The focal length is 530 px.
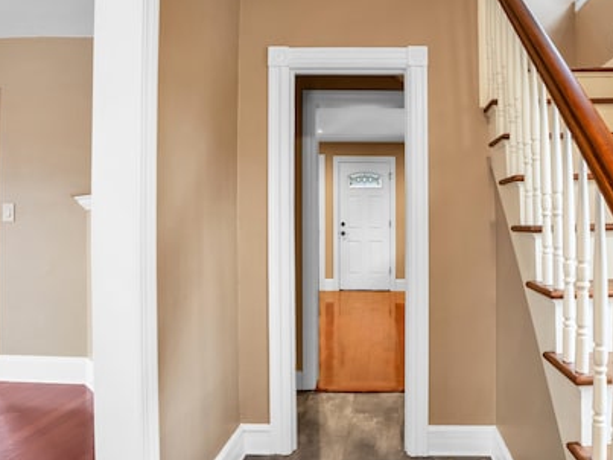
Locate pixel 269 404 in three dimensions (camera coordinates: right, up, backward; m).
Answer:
(-0.19, -0.91, -2.70)

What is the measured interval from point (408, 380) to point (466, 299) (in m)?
0.51

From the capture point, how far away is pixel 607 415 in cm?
127

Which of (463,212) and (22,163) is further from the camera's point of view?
(22,163)

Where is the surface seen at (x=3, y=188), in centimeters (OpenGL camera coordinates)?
(-223, 30, -389)

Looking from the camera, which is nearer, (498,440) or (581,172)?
(581,172)

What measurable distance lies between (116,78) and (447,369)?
2074 millimetres

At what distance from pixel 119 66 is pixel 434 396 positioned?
2.13m

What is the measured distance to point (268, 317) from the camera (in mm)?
2715

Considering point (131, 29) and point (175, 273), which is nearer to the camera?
point (131, 29)

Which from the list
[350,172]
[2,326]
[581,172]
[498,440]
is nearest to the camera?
[581,172]

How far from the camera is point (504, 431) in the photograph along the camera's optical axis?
251cm

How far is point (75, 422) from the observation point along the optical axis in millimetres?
3039

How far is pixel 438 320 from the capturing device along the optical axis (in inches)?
107

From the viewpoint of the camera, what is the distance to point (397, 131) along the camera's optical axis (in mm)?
8097

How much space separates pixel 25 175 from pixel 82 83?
803 mm

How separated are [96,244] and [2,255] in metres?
2.82

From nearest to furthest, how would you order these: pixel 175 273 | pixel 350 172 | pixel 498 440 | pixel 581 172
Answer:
pixel 581 172, pixel 175 273, pixel 498 440, pixel 350 172

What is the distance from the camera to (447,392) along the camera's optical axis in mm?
2700

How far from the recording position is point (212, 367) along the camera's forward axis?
7.46 ft

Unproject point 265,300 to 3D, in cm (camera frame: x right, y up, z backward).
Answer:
(-22, -37, -273)

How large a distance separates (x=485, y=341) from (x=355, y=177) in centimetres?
708

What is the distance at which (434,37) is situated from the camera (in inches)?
109
